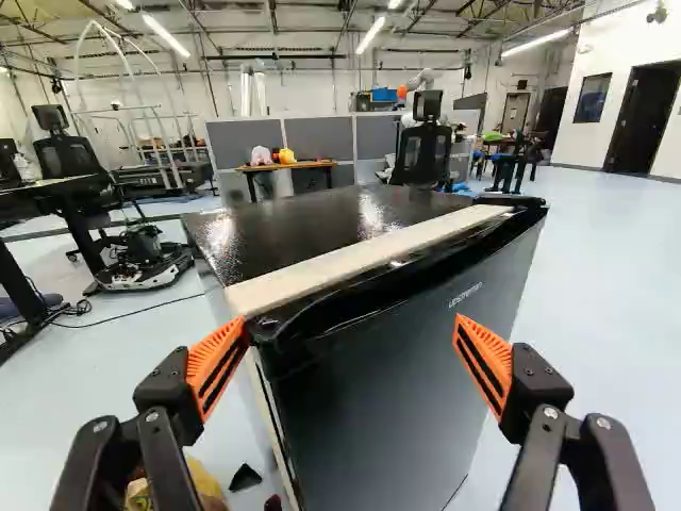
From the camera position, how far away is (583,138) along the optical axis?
236.45 inches

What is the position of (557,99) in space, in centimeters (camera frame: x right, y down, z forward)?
(564.5, -454.0, 681.4)

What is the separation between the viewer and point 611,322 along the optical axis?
52.23 inches

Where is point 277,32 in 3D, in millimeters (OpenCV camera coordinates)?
(-1787, -5637, 6060)

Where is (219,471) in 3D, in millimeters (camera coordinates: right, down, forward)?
(-407, 639, 775)

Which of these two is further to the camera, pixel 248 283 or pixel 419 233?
pixel 419 233

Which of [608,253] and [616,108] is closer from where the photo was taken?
[608,253]

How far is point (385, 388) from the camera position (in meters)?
0.26

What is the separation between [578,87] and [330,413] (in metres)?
9.12

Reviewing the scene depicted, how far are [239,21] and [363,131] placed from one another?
18.131ft

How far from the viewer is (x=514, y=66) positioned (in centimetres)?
728.8

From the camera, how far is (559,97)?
676.3 centimetres

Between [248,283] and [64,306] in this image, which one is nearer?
[248,283]

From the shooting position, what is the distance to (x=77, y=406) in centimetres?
98.9

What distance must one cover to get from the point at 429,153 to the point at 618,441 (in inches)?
78.16

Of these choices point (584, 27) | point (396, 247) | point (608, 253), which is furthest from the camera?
point (584, 27)

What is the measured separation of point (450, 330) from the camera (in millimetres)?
306

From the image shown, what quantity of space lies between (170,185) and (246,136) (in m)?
2.96

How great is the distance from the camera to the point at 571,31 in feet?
19.74

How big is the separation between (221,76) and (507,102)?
7.94 metres

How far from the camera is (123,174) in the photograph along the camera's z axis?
4.21 meters

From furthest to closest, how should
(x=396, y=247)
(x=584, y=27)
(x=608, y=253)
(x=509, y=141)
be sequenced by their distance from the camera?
(x=584, y=27)
(x=509, y=141)
(x=608, y=253)
(x=396, y=247)

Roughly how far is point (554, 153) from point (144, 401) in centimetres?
919.4
